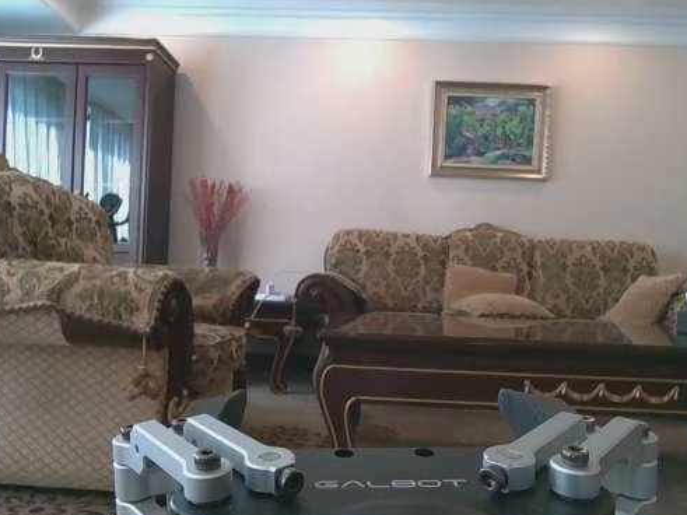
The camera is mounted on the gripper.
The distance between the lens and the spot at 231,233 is 3.83 metres.
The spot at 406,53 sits 3.83 metres from the camera.
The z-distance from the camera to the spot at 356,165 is 3.82 metres.
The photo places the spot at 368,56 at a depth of 3.84 metres.
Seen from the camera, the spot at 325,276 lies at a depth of 2.90 metres.
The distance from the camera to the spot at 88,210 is 2.29 metres.
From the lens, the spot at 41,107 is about 3.53 metres away.
